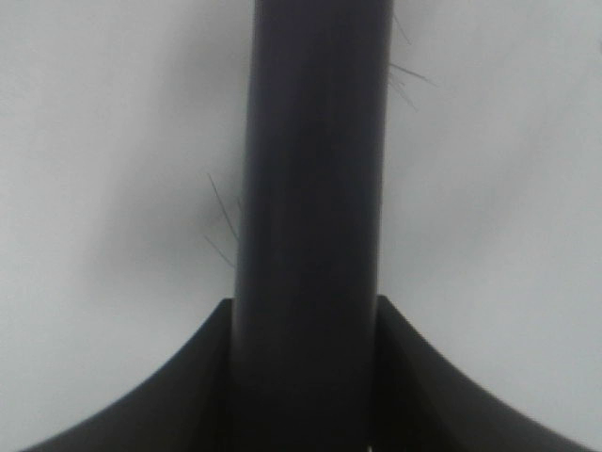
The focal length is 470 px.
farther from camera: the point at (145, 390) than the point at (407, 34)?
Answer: no
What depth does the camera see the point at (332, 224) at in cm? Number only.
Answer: 8.9
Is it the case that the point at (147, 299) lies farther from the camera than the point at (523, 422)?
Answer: yes
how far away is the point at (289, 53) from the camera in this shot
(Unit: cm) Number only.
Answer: 9.1
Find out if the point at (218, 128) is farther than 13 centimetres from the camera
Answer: yes
